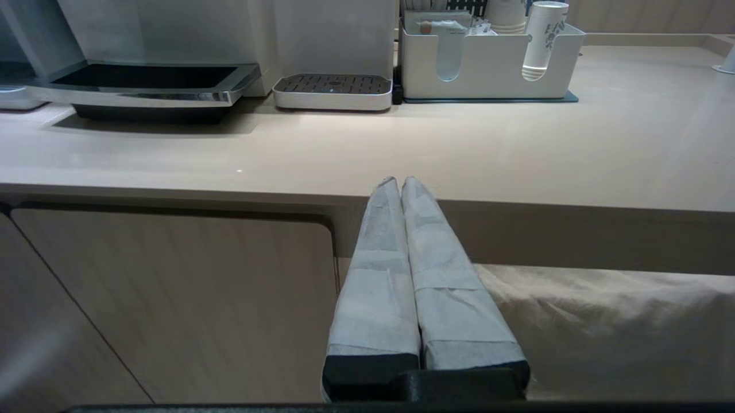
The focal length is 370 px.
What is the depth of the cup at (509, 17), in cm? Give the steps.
Real size ≈ 6.3 cm
Endpoints: (485, 17), (525, 17)
Size in the image = 525 - 485 = 40 px
Distance from the camera = focal length × real size / size in the image = 370 × 6.3 / 40 = 58.3 cm
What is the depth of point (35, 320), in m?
0.606
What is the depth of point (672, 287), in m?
0.666
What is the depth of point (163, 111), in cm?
53.1
